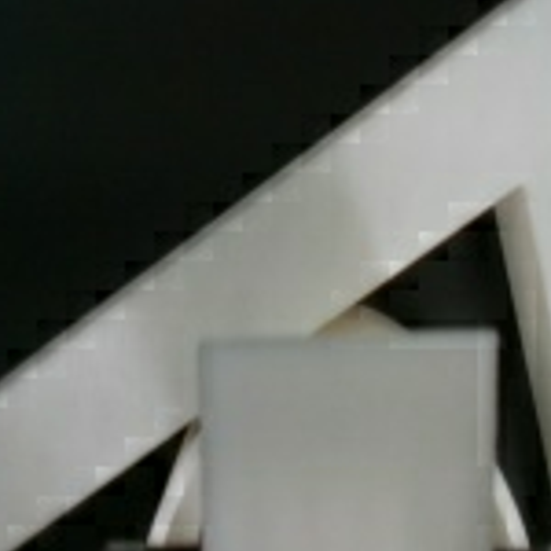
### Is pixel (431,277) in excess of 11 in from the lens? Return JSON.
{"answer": false}

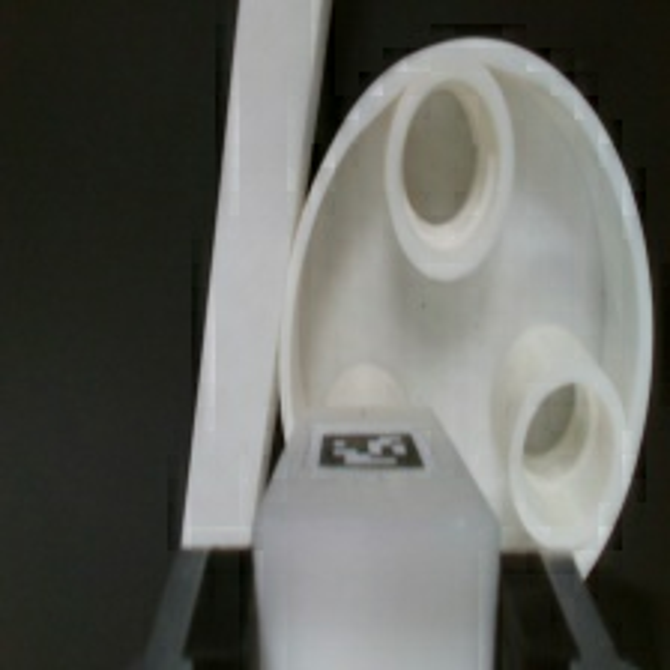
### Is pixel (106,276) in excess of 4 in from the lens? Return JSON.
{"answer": true}

